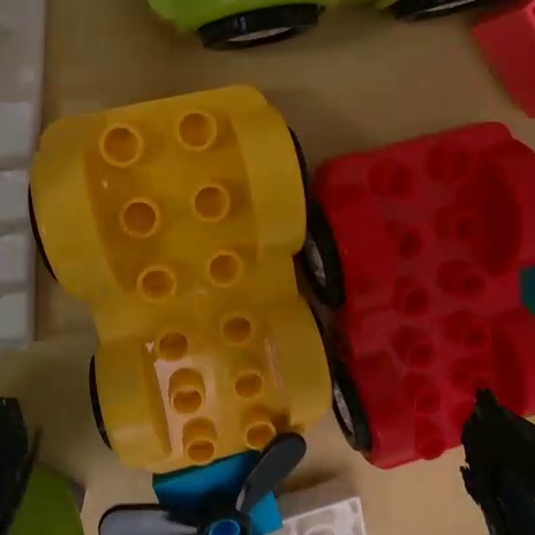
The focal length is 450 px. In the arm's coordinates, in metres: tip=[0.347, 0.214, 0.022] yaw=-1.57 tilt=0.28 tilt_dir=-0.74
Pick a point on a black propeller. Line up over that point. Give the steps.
Black propeller: at (226, 517)
Where the gripper would land: (228, 381)
Gap right in the picture ≈ -0.001 m
Gap up in the picture ≈ -0.040 m
Picture right, in the arm's axes = (cos(yaw), sin(yaw)) = (cos(-1.57), sin(-1.57)) = (0.001, -1.000)
Picture up, in the arm's axes = (-sin(yaw), cos(yaw)) = (1.000, 0.001)
Move = gap right × picture right + gap up × picture up = -0.001 × (0.001, -1.000) + (-0.040) × (1.000, 0.001) = (-0.040, 0.001) m
Goal = tip + move = (0.347, 0.214) + (-0.040, 0.001) = (0.307, 0.215) m
Length of the move = √((-0.040)² + 0.001²) = 0.040 m
Lined up before moving (within 0.02 m)? 0.040 ≥ 0.02, so no
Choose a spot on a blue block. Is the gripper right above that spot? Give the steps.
Blue block: at (186, 491)
Where the gripper would land: (228, 381)
Gap right in the picture ≈ -0.012 m
Gap up in the picture ≈ -0.036 m
Picture right, in the arm's axes = (cos(yaw), sin(yaw)) = (cos(-1.57), sin(-1.57)) = (0.001, -1.000)
Picture up, in the arm's axes = (-sin(yaw), cos(yaw)) = (1.000, 0.001)
Move = gap right × picture right + gap up × picture up = -0.012 × (0.001, -1.000) + (-0.036) × (1.000, 0.001) = (-0.036, 0.012) m
Goal = tip + move = (0.347, 0.214) + (-0.036, 0.012) = (0.311, 0.226) m
Length of the move = √((-0.036)² + 0.012²) = 0.038 m
Lined up (within 0.02 m)? 0.038 ≥ 0.02, so no
